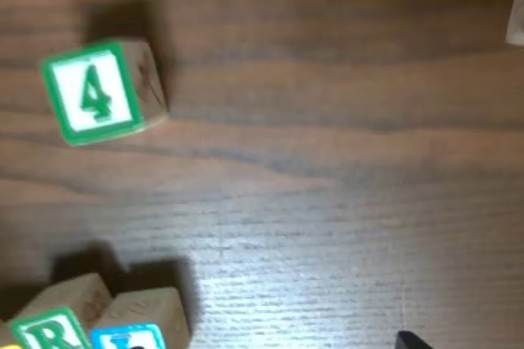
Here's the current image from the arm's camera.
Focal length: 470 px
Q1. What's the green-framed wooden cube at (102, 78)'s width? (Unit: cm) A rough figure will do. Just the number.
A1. 4

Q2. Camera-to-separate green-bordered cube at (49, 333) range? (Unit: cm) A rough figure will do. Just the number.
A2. 19

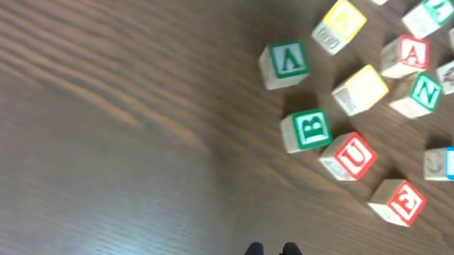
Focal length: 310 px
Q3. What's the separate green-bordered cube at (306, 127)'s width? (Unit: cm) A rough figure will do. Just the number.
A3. 4

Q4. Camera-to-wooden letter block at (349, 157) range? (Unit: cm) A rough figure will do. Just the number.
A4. 25

